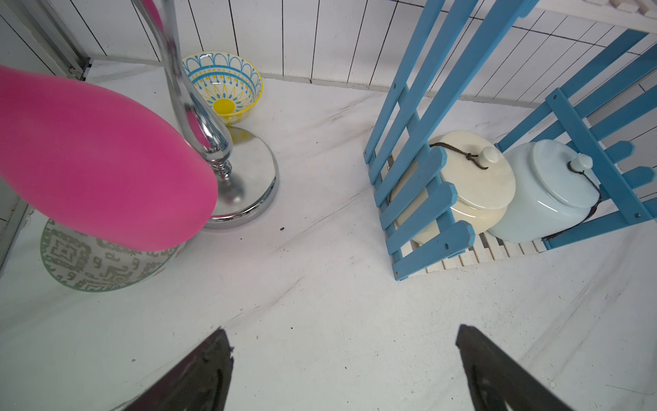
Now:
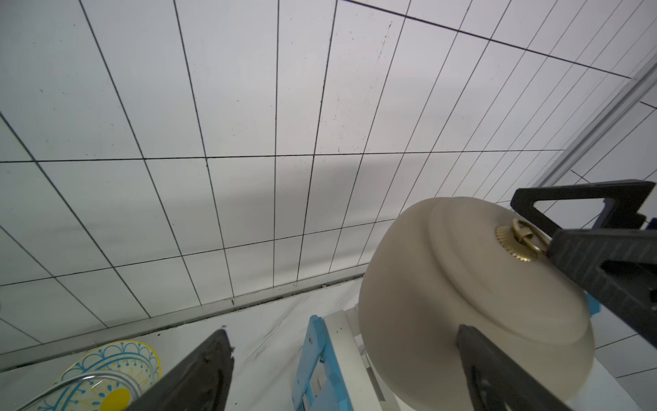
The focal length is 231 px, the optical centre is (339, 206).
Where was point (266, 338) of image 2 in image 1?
[342, 111]
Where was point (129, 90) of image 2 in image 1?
out of view
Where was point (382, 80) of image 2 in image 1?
out of view
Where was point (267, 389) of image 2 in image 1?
[342, 143]
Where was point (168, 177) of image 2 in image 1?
out of view
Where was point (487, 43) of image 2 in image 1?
out of view
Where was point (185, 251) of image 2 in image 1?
out of view
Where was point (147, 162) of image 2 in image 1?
out of view
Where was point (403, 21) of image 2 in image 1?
out of view
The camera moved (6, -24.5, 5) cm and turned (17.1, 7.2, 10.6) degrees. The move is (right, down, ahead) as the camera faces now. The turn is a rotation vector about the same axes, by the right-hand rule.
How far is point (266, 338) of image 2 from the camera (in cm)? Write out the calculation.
In image 1: (342, 111)
Lens distortion: small, but non-square pixels can throw off triangulation
Estimated depth ≈ 40.7 cm
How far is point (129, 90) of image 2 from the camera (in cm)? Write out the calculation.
In image 1: out of view, so can't triangulate
Estimated depth ≈ 20.0 cm
